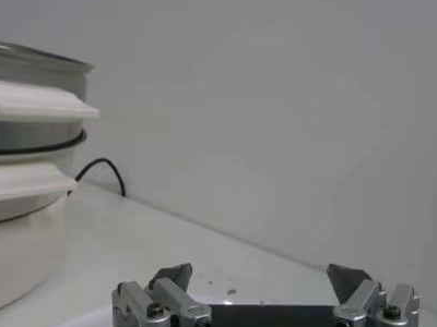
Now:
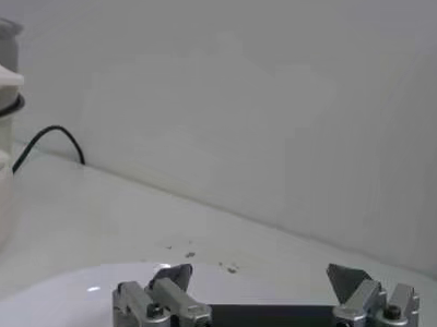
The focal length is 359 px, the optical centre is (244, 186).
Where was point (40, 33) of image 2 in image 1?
[96, 73]
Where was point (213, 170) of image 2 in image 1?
[253, 207]
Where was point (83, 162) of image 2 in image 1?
[124, 195]
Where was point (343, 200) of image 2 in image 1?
[386, 242]
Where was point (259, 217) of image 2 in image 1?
[297, 257]
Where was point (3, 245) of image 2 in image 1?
[52, 272]
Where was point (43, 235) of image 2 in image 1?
[88, 264]
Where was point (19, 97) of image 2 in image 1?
[82, 130]
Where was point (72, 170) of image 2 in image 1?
[114, 202]
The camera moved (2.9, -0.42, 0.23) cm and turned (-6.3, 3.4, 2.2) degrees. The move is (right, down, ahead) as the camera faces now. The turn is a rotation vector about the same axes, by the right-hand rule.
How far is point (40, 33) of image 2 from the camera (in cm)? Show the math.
Match in image 1: (96, 73)
Lens distortion: small
Corrected for the turn = (96, 73) rotated by (6.3, -3.4, -2.2) degrees = (58, 31)
Shift in x = 58 - 40 = 18 px
Pixels from centre = 58 - 244 = -186 px
Depth = (focal length × move right - pixels from centre × move ahead) / shift = (359 × 2.9 - (-186) × 0.23) / 18 = (1041.1 - (-42.78)) / 18 = 1083.88 / 18 = 60.2 cm
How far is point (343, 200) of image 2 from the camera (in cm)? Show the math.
Match in image 1: (386, 242)
Lens distortion: small
Corrected for the turn = (386, 242) rotated by (6.3, -3.4, -2.2) degrees = (362, 196)
Shift in x = 362 - 343 = 19 px
Pixels from centre = 362 - 244 = 118 px
Depth = (focal length × move right - pixels from centre × move ahead) / shift = (359 × 2.9 - 118 × 0.23) / 19 = (1041.1 - 27.14) / 19 = 1013.96 / 19 = 53.4 cm
